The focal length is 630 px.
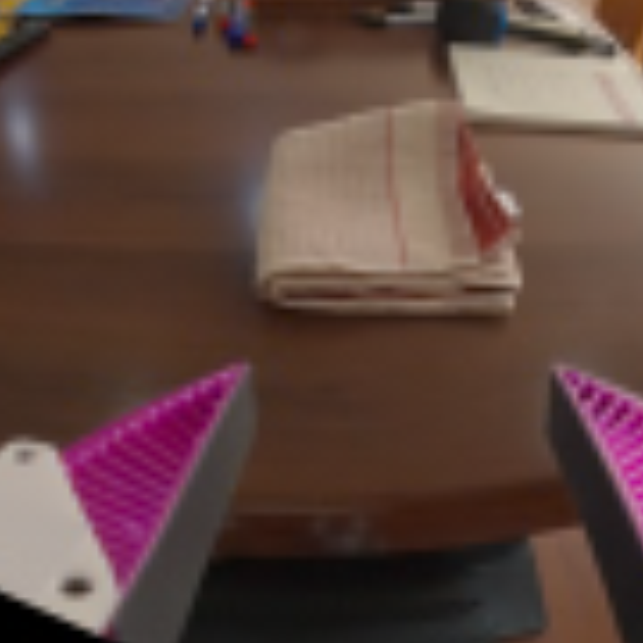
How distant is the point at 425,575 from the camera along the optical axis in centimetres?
120.8

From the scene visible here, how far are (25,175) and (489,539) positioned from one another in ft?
1.720

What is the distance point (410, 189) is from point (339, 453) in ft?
0.763

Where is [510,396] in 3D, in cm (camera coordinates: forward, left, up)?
(41.8, -12.7, -5.6)

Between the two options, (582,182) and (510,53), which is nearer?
(582,182)

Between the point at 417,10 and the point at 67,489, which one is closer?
the point at 67,489

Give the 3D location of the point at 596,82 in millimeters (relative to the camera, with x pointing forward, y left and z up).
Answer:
(694, -348, 291)

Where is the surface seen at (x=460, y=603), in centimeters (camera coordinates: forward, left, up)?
(116.5, -25.2, -59.8)

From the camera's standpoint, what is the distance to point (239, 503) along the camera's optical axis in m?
0.371

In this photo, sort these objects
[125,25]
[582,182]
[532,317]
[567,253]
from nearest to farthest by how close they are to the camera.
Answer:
[532,317] → [567,253] → [582,182] → [125,25]

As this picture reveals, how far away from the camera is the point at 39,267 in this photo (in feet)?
1.597

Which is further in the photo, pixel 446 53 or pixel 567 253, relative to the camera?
pixel 446 53

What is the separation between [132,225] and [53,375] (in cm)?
16.3

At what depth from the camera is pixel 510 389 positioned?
0.422 m

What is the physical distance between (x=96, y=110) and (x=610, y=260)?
555mm

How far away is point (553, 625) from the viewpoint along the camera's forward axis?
1162 mm

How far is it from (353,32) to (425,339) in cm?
52.8

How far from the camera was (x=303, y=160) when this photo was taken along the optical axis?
1.739 feet

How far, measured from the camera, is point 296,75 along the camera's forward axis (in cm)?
69.9

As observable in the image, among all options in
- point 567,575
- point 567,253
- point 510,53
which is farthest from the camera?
point 567,575

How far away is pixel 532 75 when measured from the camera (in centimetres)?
70.2

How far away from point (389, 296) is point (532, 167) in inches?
9.38

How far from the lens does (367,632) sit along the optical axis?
1.128 metres
